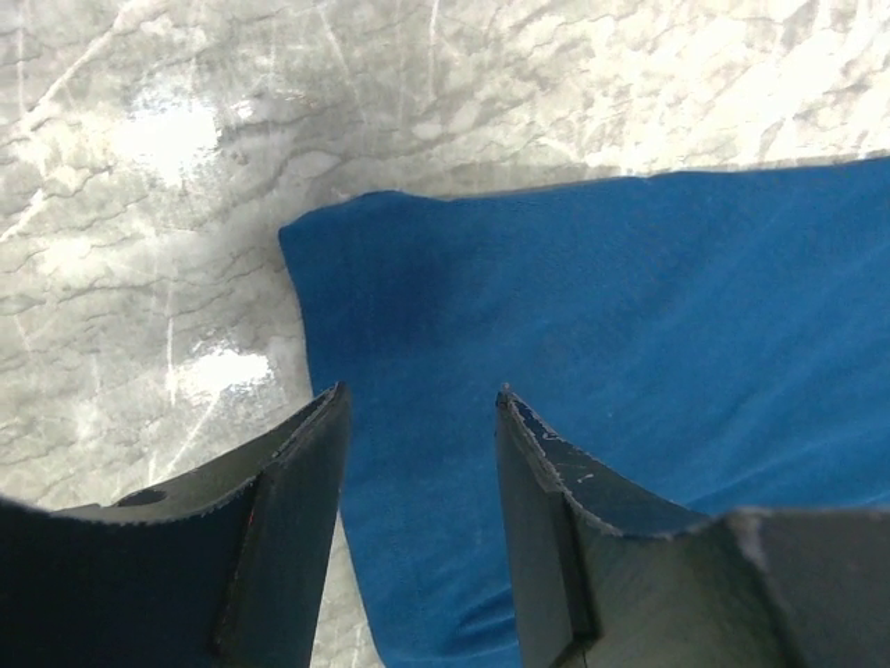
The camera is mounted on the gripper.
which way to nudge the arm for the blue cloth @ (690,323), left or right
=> Right
